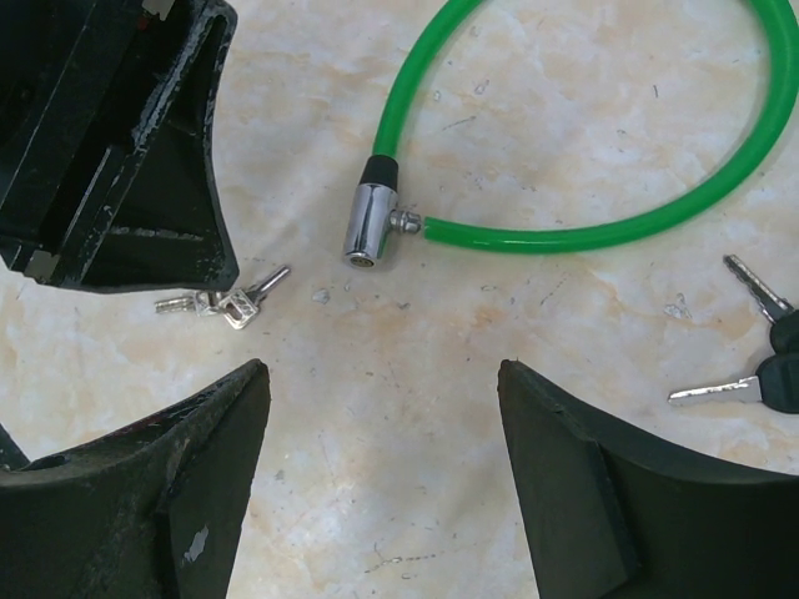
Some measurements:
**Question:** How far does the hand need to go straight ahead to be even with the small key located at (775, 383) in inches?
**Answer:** Roughly 1.0 inches ahead of the tips.

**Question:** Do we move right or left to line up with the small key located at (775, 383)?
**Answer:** Right, I think.

